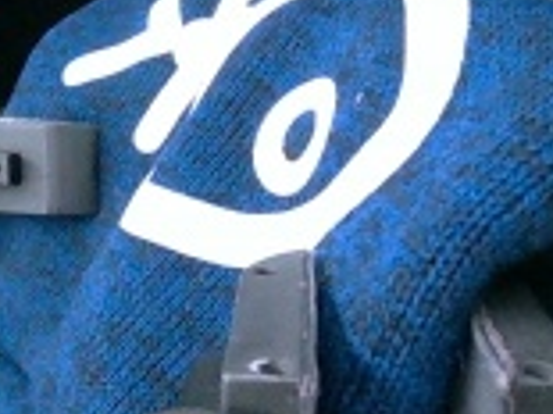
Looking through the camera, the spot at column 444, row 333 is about 8 cm away.
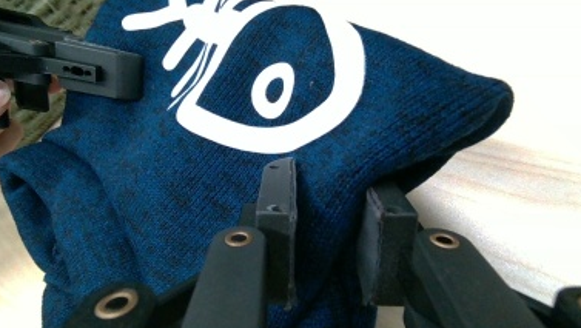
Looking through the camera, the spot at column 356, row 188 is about 8 cm away.
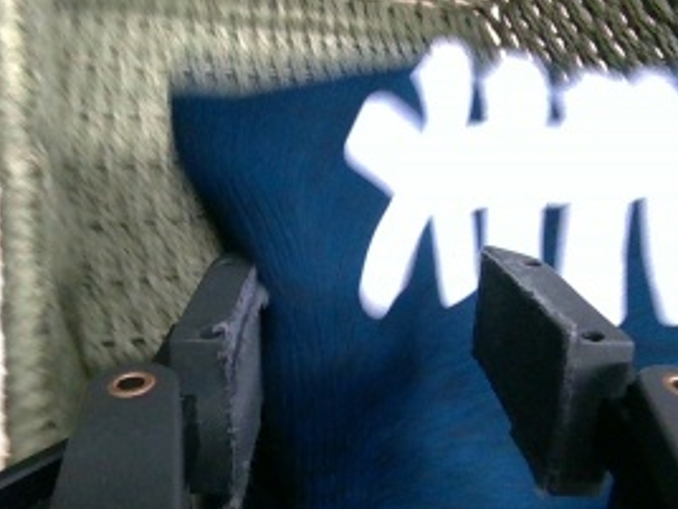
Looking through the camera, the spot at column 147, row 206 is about 23 cm away.
